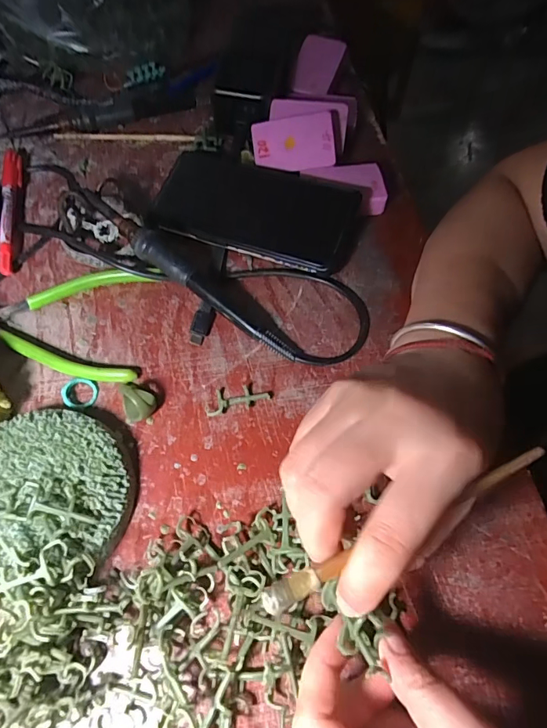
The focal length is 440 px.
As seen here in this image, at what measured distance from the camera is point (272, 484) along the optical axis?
0.901ft

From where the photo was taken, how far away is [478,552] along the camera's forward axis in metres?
0.254

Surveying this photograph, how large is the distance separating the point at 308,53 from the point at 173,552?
1.581 ft

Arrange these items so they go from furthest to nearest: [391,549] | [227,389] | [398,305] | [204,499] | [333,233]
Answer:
[333,233] > [398,305] > [227,389] > [204,499] > [391,549]

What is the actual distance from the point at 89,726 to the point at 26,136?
47.2cm

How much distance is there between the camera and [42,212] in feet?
1.260

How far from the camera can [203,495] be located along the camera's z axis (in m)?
0.271

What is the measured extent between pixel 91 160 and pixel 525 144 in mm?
1971

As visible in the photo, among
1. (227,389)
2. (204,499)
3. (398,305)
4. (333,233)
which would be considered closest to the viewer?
(204,499)

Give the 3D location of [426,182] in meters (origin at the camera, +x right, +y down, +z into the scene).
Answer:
(0.542, -0.644, 1.564)

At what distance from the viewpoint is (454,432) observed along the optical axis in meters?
0.170

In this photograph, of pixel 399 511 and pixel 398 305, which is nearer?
pixel 399 511

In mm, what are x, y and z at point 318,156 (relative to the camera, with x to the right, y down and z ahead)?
(39, -179, 381)

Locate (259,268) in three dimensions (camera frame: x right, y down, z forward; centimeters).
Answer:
(-1.1, -7.7, 35.6)

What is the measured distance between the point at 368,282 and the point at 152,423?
0.195 metres

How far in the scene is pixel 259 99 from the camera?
1.279 feet

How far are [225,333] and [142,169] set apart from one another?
0.199 meters

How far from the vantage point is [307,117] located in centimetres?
38.7

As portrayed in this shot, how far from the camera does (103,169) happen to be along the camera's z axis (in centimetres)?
41.2

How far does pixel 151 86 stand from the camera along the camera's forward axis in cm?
46.5

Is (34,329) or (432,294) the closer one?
(432,294)

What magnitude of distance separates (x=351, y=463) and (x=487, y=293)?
16.5 cm

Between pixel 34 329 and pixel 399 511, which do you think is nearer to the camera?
pixel 399 511
